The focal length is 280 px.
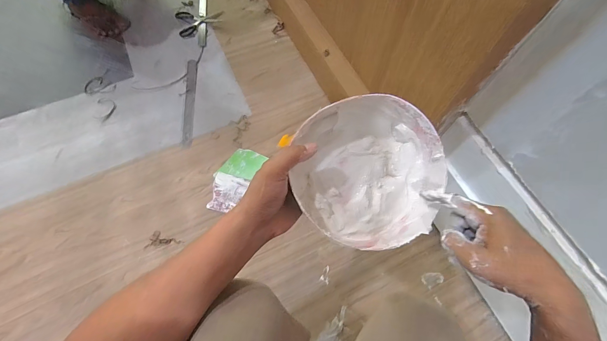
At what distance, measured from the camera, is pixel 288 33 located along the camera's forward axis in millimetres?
986

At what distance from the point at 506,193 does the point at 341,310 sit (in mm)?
424

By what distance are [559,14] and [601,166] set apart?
19.8 cm

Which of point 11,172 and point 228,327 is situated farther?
point 11,172

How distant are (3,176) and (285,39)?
3.018 feet

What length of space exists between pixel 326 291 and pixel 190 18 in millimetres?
1013

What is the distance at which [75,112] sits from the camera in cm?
85.7

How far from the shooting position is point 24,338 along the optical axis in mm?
616

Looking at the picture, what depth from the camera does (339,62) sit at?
0.788 m

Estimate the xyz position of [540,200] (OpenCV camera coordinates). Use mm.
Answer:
(383, 48, 456)

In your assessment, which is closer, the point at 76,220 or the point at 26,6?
the point at 76,220

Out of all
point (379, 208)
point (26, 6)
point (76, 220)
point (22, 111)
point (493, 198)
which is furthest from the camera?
point (26, 6)

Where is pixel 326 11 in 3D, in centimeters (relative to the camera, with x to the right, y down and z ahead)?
(6.4, -44.9, 79.6)

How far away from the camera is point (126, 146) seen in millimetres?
822

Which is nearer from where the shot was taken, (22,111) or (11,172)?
(11,172)

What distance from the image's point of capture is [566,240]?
442 millimetres

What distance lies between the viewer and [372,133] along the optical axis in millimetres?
405

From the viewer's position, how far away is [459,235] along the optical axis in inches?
12.43

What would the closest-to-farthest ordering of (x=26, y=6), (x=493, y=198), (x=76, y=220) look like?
(x=493, y=198)
(x=76, y=220)
(x=26, y=6)

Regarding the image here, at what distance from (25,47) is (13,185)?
0.529m

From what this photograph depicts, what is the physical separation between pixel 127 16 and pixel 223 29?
0.353 m

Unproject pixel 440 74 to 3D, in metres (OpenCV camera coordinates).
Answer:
(0.205, -0.143, 0.422)

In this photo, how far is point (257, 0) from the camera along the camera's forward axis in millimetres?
1059
